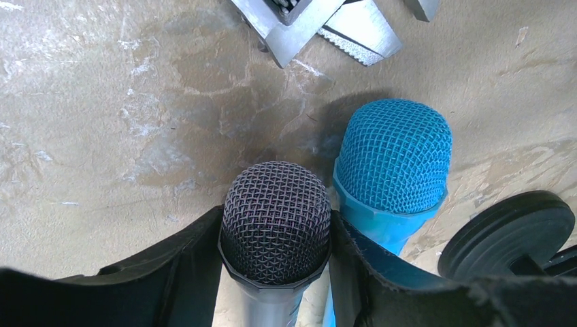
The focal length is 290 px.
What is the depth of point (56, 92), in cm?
10.4
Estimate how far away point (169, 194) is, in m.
0.140
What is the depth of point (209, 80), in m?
0.114
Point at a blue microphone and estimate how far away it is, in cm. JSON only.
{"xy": [393, 160], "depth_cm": 10.4}
